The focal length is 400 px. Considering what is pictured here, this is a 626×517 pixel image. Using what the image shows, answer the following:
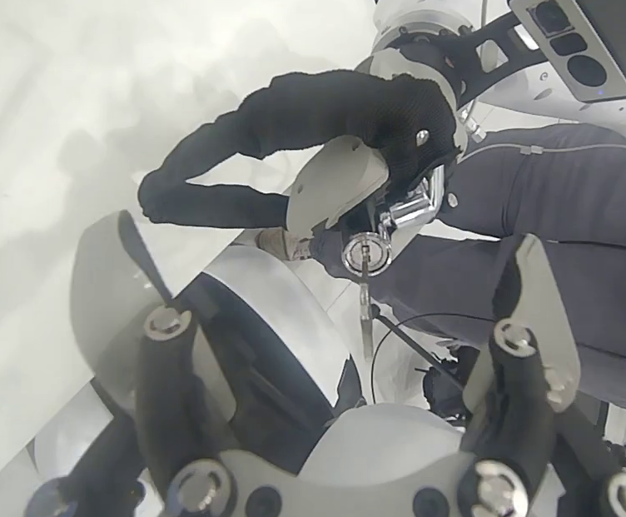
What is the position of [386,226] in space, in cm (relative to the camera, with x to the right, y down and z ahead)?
(2.9, -1.2, 15.3)

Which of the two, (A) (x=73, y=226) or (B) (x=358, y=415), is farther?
(B) (x=358, y=415)

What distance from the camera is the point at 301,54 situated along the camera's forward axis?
470 mm

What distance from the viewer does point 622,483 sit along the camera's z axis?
2.66 inches

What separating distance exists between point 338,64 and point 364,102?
418 mm

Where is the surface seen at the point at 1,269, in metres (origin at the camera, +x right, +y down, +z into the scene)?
(-0.234, 0.008, 0.312)

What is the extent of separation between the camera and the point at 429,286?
0.802 m

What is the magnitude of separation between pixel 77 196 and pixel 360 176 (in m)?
0.287

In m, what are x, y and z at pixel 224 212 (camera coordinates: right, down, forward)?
(-0.046, -0.024, 0.211)

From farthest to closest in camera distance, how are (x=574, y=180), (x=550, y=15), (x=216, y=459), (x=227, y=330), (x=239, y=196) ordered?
(x=227, y=330) > (x=574, y=180) > (x=239, y=196) > (x=550, y=15) > (x=216, y=459)

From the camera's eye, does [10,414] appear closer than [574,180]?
Yes

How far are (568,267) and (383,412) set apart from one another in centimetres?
36.4

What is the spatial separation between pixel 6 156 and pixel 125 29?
144mm

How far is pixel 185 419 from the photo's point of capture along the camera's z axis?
7.1 cm

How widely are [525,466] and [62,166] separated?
0.371m

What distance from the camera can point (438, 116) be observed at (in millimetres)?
144

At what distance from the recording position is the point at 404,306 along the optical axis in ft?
2.869

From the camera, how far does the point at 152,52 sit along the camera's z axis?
36.1cm

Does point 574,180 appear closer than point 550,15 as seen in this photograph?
No

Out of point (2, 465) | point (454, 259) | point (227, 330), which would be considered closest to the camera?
point (2, 465)

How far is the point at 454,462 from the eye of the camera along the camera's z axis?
65 mm

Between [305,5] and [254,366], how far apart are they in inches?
28.44

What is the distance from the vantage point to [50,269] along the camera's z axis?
33.4 centimetres
